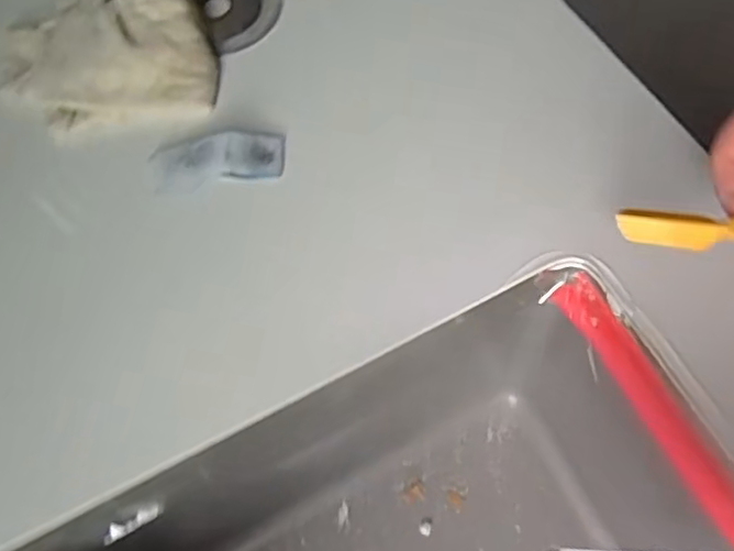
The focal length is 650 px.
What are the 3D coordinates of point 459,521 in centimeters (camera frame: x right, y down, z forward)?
(7.3, 19.2, 50.9)

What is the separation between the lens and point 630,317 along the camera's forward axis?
0.36 meters

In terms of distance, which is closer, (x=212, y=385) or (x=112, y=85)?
(x=112, y=85)

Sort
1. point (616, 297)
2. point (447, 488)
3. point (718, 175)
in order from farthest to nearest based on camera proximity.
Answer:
point (447, 488)
point (616, 297)
point (718, 175)

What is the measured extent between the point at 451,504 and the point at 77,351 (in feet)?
1.03

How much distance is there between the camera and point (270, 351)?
1.795 feet

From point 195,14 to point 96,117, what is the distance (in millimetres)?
96

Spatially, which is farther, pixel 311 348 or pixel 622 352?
pixel 311 348

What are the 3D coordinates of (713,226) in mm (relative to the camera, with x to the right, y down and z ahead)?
(166, -24, 309)

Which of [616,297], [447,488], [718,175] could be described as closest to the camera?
[718,175]

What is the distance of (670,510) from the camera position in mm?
423

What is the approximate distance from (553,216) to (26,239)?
376mm

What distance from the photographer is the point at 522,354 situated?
1.736 feet

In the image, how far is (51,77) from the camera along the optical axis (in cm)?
43.3

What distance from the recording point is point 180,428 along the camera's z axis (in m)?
0.54

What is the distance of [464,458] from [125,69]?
1.250ft

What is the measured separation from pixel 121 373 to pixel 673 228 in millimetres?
413

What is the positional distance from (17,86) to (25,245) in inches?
4.52

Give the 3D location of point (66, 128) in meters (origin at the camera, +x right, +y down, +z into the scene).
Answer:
(-0.196, -0.096, 0.427)

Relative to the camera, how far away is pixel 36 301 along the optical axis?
49.2 cm

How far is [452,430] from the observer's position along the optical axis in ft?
1.75

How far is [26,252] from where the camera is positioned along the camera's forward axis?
0.48 metres

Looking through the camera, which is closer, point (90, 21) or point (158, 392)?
point (90, 21)
